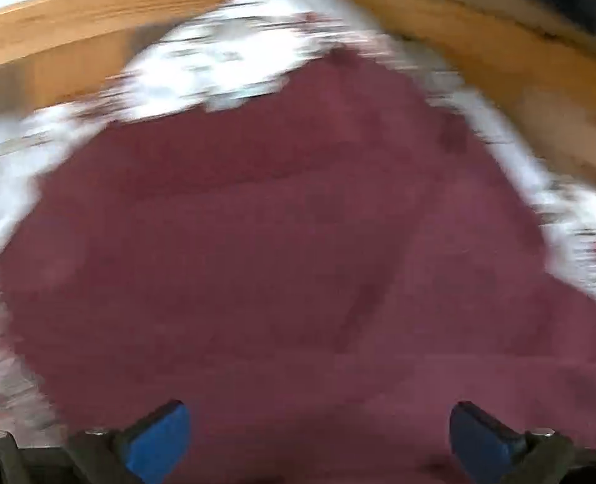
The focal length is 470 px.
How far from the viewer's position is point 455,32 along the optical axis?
0.467 metres

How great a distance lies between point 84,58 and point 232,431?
0.395m

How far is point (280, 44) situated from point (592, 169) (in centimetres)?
36.1

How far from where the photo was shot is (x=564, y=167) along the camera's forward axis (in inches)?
18.44

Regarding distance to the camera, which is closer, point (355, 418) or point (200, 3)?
point (355, 418)

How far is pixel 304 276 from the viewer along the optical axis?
326mm

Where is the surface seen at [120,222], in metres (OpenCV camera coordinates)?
(-0.122, -0.016, 0.307)

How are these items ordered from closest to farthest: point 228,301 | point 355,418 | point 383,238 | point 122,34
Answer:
point 355,418
point 228,301
point 383,238
point 122,34

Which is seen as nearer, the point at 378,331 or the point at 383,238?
the point at 378,331

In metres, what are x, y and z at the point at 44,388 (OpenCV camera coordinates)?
(-0.146, 0.079, 0.230)

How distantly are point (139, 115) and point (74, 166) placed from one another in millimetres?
84

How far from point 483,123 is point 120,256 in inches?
14.77

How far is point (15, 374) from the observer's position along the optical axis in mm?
245

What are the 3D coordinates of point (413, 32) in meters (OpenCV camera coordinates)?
(0.132, -0.250, 0.501)

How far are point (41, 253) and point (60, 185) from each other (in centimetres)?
6.6

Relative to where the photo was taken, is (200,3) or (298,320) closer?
(298,320)

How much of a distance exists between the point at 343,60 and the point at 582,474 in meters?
0.413

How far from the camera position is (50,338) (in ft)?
0.792

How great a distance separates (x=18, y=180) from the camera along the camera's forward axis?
0.354 metres

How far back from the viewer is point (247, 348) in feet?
0.957

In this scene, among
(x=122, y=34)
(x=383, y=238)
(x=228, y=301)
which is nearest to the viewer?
(x=228, y=301)

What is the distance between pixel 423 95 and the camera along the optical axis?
1.492 feet

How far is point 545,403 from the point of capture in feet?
0.853
